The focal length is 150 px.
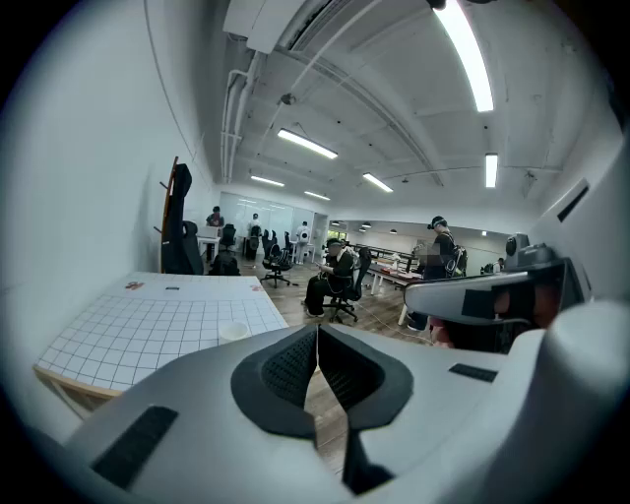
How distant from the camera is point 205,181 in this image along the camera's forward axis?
2.959m

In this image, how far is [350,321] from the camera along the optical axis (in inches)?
82.00

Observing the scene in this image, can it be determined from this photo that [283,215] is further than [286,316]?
Yes

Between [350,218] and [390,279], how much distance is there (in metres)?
4.169

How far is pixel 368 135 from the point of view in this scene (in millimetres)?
2776

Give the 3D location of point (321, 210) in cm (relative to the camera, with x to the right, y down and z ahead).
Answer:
(23.8, -178.9, 633.2)

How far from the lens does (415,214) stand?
14.085 feet

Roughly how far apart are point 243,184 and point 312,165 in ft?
8.829

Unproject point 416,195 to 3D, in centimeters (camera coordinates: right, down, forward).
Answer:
(335.5, -185.5, 421.1)

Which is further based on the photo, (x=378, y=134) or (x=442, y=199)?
(x=442, y=199)

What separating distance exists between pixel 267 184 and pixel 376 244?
16.552 ft

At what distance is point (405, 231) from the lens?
5145 mm

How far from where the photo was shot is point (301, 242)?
537.4 cm

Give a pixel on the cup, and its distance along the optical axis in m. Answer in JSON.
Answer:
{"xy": [233, 332], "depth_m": 0.456}

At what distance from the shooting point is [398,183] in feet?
15.065

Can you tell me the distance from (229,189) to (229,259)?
4873mm

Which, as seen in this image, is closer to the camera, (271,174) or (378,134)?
(378,134)

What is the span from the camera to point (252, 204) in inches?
207.06
